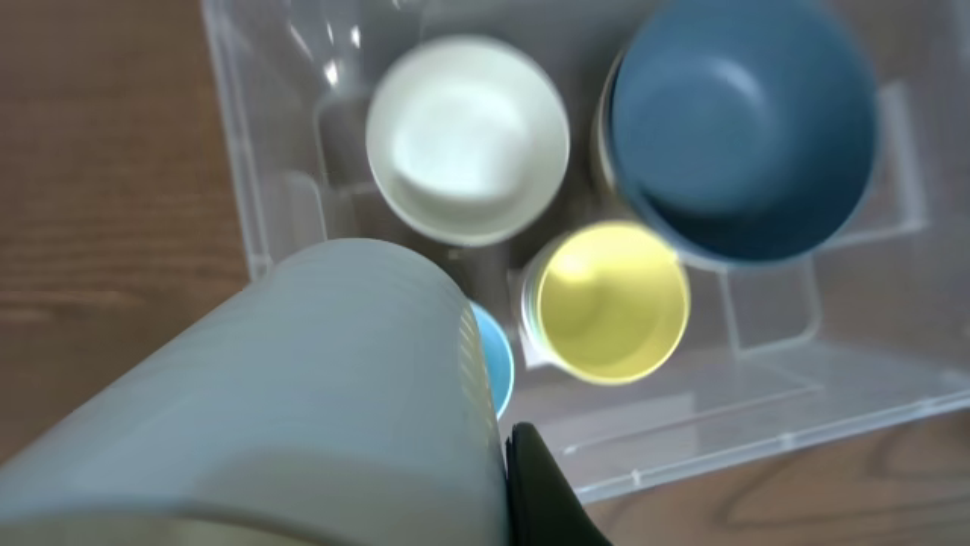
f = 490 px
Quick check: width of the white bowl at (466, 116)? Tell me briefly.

The white bowl at (466, 116) is roughly 12.0 cm across.

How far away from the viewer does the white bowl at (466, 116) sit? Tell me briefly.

Looking through the camera, the white bowl at (466, 116) is about 31.4 cm away.

